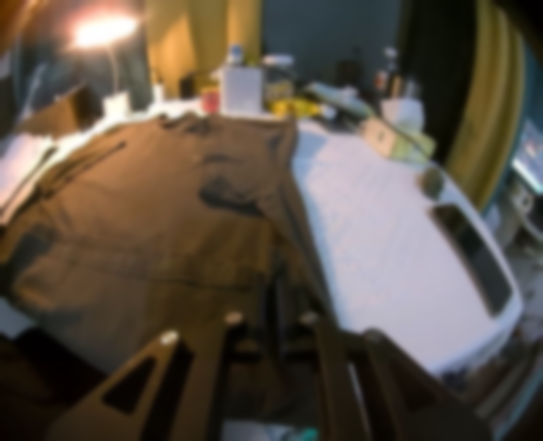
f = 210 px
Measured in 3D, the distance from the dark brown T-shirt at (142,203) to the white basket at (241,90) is 33 centimeters.
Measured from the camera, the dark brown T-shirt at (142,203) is 20 centimeters away.
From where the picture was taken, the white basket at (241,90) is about 38 centimeters away.
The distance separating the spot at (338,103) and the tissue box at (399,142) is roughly 18 centimeters.
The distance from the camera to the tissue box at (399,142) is 28 centimeters.
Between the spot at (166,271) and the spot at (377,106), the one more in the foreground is the spot at (166,271).
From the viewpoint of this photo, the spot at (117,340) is 10 centimeters away.
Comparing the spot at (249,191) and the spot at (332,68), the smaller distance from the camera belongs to the spot at (249,191).
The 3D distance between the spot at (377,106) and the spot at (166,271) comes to 57 centimeters.
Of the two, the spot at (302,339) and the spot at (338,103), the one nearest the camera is the spot at (302,339).
